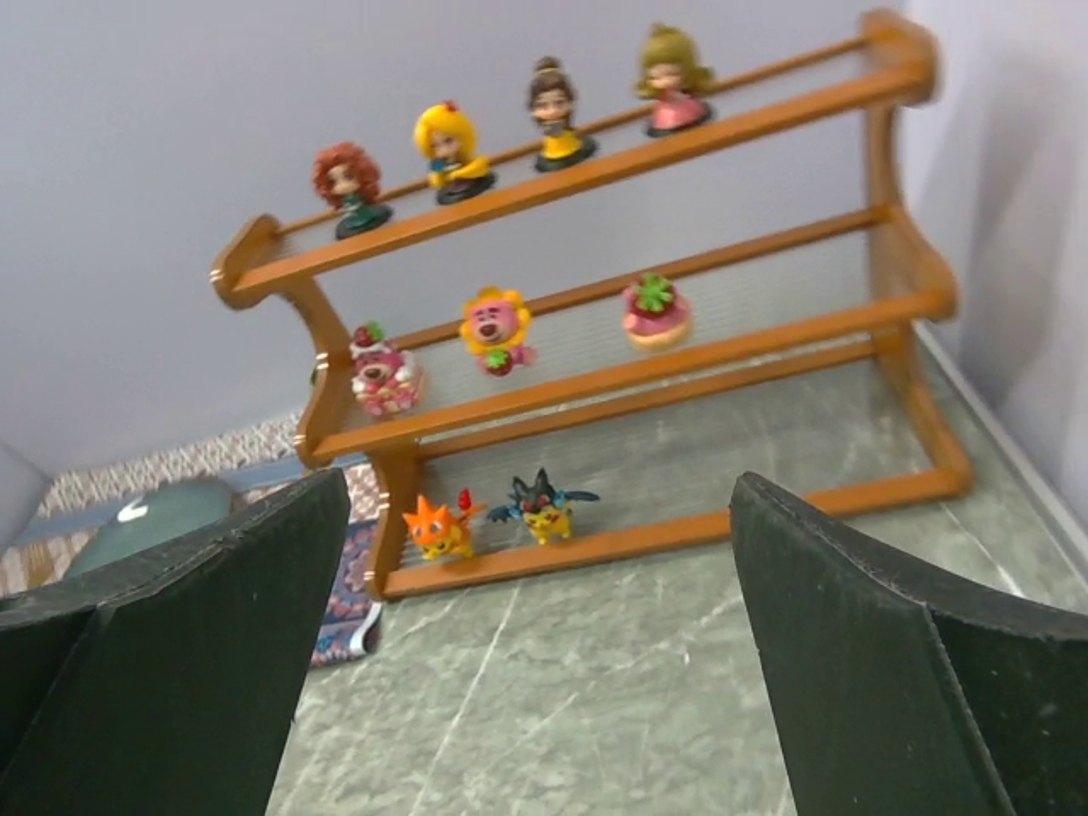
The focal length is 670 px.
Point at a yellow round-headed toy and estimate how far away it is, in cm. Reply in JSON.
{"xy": [444, 136], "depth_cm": 43.9}
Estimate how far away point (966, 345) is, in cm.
62.0
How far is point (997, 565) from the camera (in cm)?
45.3
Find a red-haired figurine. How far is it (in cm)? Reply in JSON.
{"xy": [345, 174], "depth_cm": 46.3}
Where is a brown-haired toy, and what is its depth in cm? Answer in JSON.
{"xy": [565, 148], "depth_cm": 44.7}
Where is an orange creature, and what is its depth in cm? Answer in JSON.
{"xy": [439, 534], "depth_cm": 54.5}
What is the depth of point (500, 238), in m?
0.76
